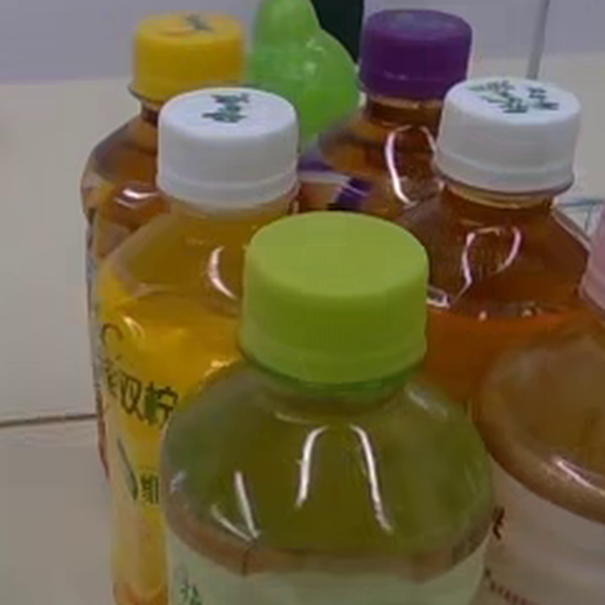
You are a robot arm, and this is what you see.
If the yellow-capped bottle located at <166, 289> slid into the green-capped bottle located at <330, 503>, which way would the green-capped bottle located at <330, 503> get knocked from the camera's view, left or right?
right
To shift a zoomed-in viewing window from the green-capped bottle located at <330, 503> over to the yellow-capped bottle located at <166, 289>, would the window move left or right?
left
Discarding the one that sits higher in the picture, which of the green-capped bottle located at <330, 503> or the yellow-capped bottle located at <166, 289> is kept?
the green-capped bottle
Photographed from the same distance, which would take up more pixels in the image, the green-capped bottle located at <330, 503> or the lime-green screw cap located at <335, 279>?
the green-capped bottle
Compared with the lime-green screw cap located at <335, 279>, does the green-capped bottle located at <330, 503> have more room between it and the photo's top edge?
yes
